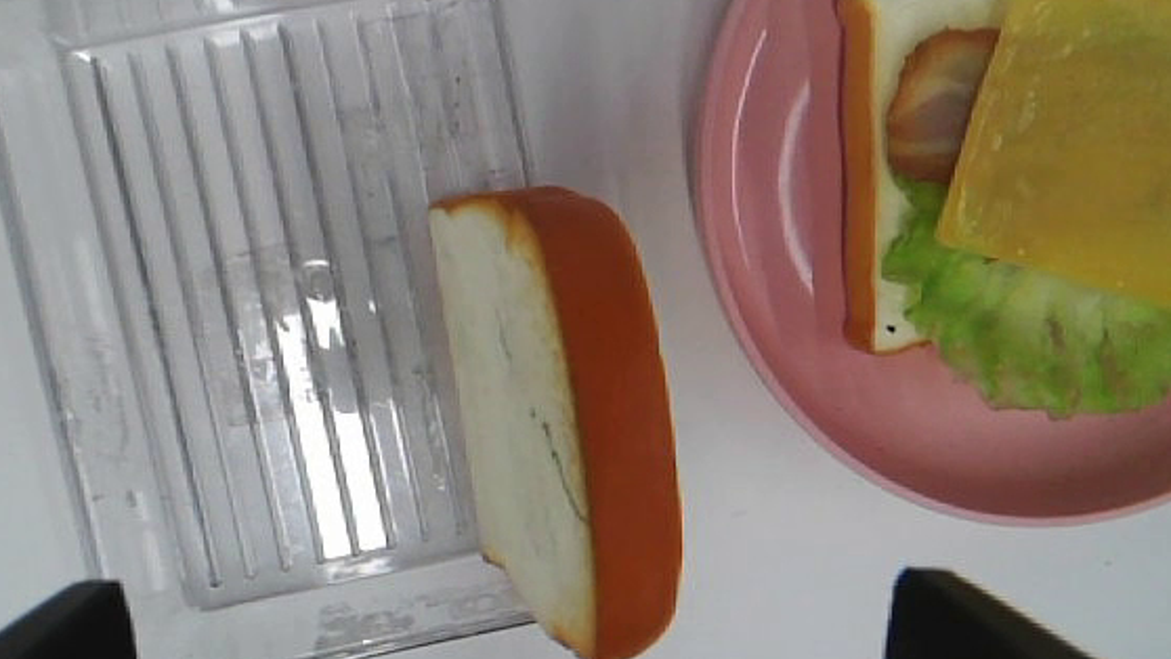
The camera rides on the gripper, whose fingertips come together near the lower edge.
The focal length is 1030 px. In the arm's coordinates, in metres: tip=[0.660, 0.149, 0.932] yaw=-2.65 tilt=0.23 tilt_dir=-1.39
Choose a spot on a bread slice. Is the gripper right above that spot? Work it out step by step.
Bread slice: at (550, 328)
Going straight down, the gripper lands at: (448, 385)
Error right in the image ≈ 0.014 m
Error up in the image ≈ 0.031 m
Image right, in the arm's axes = (cos(yaw), sin(yaw)) = (cos(-2.65), sin(-2.65)) = (-0.882, -0.472)
Image up, in the arm's axes = (-sin(yaw), cos(yaw)) = (0.472, -0.882)
Move = error right × image right + error up × image up = 0.014 × (-0.882, -0.472) + 0.031 × (0.472, -0.882) = (0.002, -0.034) m
Goal = tip + move = (0.660, 0.149) + (0.002, -0.034) = (0.662, 0.115) m
Length of the move = √(0.002² + (-0.034)²) = 0.034 m
Lined up (within 0.02 m)? 0.034 ≥ 0.02, so no
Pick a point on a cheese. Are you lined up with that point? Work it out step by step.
Cheese: at (1069, 171)
Going straight down, the gripper lands at: (448, 385)
Error right in the image ≈ 0.167 m
Error up in the image ≈ 0.067 m
Image right, in the arm's axes = (cos(yaw), sin(yaw)) = (cos(-2.65), sin(-2.65)) = (-0.882, -0.472)
Image up, in the arm's axes = (-sin(yaw), cos(yaw)) = (0.472, -0.882)
Move = error right × image right + error up × image up = 0.167 × (-0.882, -0.472) + 0.067 × (0.472, -0.882) = (-0.116, -0.138) m
Goal = tip + move = (0.660, 0.149) + (-0.116, -0.138) = (0.544, 0.011) m
Length of the move = √((-0.116)² + (-0.138)²) = 0.180 m
Lined up (within 0.02 m)? 0.180 ≥ 0.02, so no
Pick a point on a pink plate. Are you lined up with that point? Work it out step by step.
Pink plate: at (897, 416)
Going straight down, the gripper lands at: (448, 385)
Error right in the image ≈ 0.138 m
Error up in the image ≈ -0.007 m
Image right, in the arm's axes = (cos(yaw), sin(yaw)) = (cos(-2.65), sin(-2.65)) = (-0.882, -0.472)
Image up, in the arm's axes = (-sin(yaw), cos(yaw)) = (0.472, -0.882)
Move = error right × image right + error up × image up = 0.138 × (-0.882, -0.472) + (-0.007) × (0.472, -0.882) = (-0.125, -0.059) m
Goal = tip + move = (0.660, 0.149) + (-0.125, -0.059) = (0.535, 0.090) m
Length of the move = √((-0.125)² + (-0.059)²) = 0.138 m
Lined up (within 0.02 m)? 0.138 ≥ 0.02, so no
